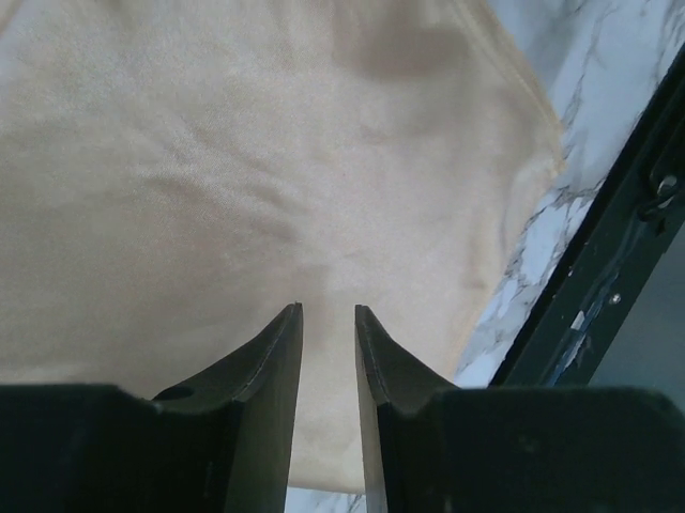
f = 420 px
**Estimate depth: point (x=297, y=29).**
15.5 centimeters

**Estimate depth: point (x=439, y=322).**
24.7 centimeters

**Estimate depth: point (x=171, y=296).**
15.9 centimeters

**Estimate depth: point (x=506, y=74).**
21.9 centimeters

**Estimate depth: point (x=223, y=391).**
7.5 centimeters

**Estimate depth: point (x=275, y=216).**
17.2 centimeters

